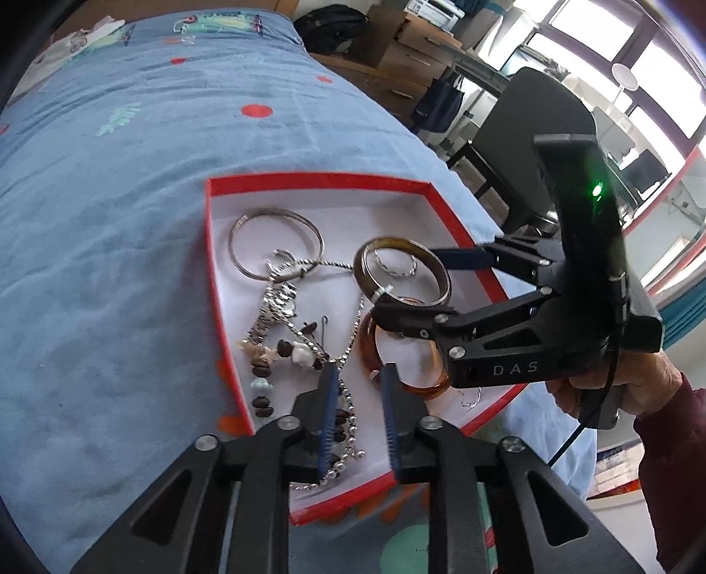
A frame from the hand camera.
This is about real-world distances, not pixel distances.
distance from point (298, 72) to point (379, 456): 68.3 cm
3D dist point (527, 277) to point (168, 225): 25.4 cm
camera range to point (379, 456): 14.2 cm
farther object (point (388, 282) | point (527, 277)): point (388, 282)
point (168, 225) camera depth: 15.5 cm
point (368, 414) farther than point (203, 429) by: 4.3 cm
